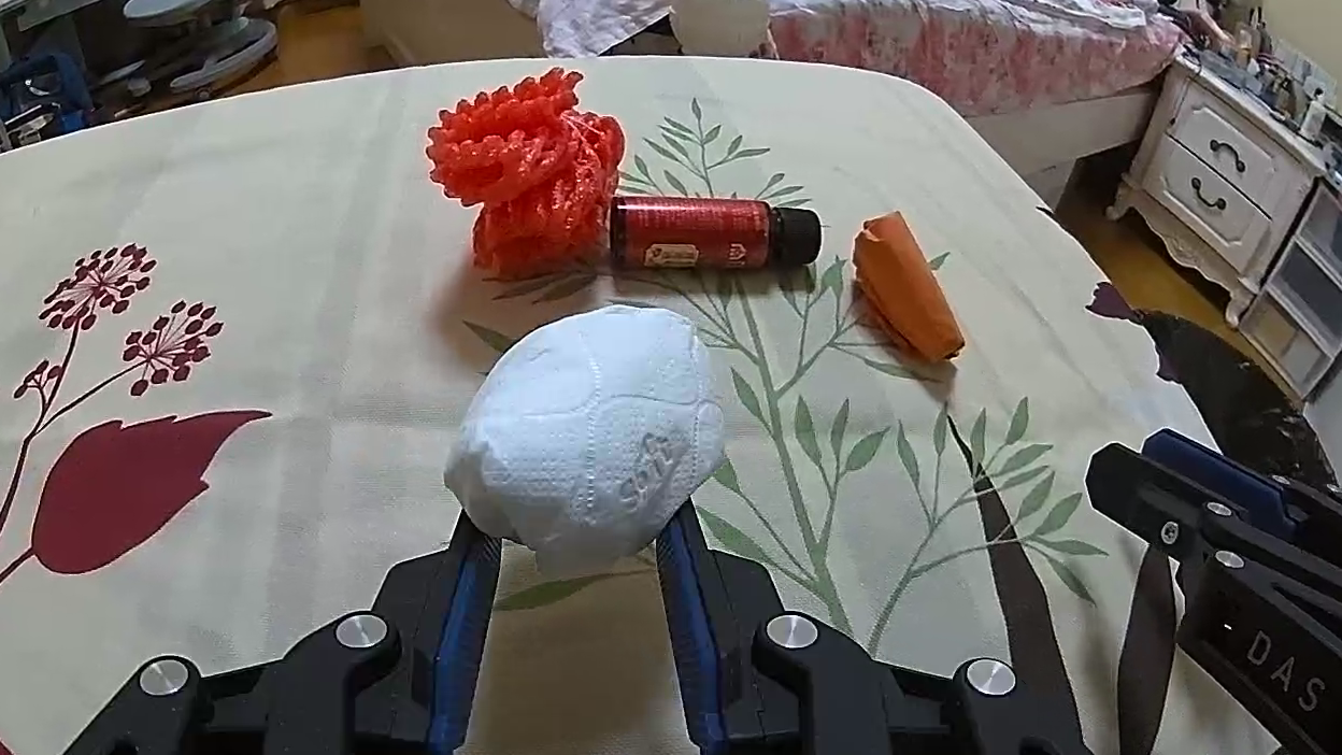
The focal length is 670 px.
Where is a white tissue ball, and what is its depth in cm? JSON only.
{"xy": [593, 428], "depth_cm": 9.7}
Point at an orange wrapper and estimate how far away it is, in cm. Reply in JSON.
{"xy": [891, 273], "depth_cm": 19.3}
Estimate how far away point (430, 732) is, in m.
0.064
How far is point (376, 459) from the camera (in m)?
0.166
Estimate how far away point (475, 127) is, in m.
0.180
